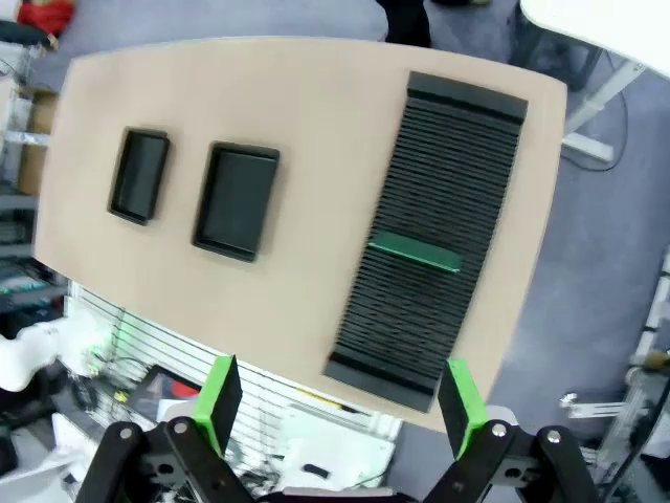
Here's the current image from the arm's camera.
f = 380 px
[INFO] the BCB @ (416, 253) to the rack @ (460, 148) dist: 16.9 centimetres
[INFO] more distant of the BCB @ (416, 253) / the spot at (111, 105): the spot at (111, 105)
[INFO] the spot at (115, 307) or the rack @ (460, 148) in front: the rack @ (460, 148)
